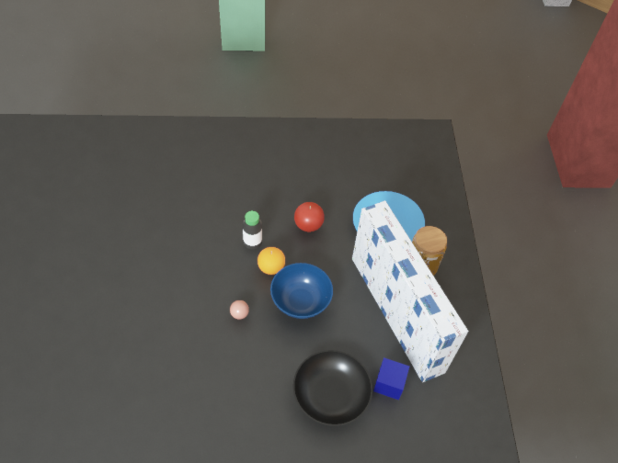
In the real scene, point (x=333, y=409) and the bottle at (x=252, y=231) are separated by 41cm, point to point.
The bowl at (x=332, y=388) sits 134cm from the camera.
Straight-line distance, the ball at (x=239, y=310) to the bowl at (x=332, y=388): 25cm.
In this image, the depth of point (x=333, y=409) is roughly 131cm.
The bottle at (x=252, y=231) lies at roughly 146cm from the camera.
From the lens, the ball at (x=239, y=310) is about 139cm away.
